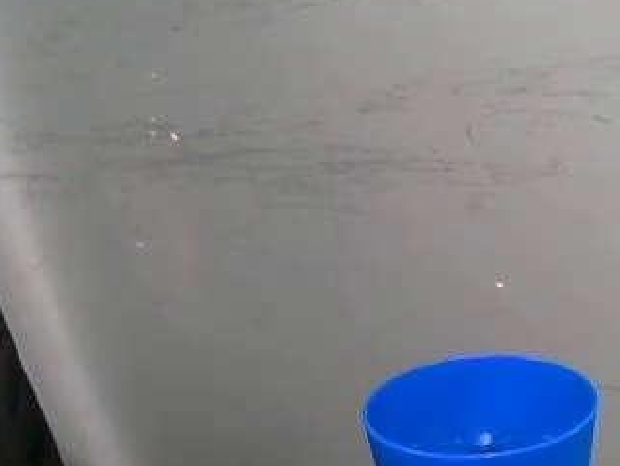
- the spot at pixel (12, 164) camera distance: 901 millimetres
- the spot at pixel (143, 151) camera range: 788 millimetres
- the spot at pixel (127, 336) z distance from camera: 904 millimetres
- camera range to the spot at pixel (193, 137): 747 millimetres
